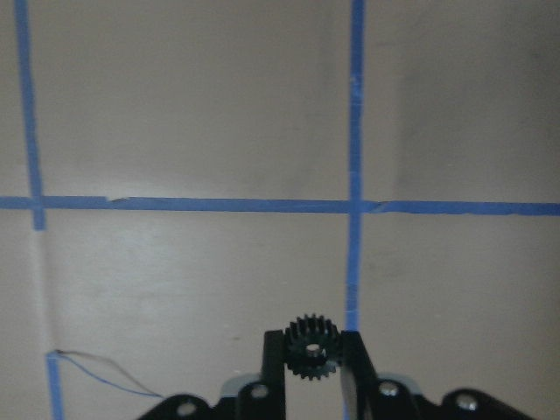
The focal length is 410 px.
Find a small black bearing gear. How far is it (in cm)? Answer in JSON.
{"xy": [313, 349], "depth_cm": 15.9}
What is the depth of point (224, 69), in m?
0.298
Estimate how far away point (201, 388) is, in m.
0.341
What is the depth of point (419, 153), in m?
0.307
